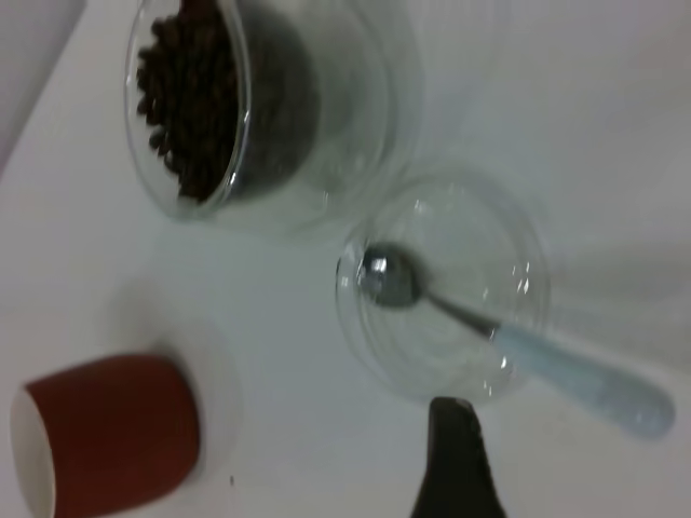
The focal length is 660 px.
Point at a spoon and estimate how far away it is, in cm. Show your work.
Location: (392, 277)
Opposite edges: (362, 261), (669, 428)
Apparent span = √((669 - 362)² + (428 - 261)²) = 349 px
True span ≈ 13.3 cm
Depth = focal length · true span / apparent span = 660 · 13.3 / 349 = 25.2 cm
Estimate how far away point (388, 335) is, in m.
0.282
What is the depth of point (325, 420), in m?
0.318
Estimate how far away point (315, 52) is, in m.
0.289
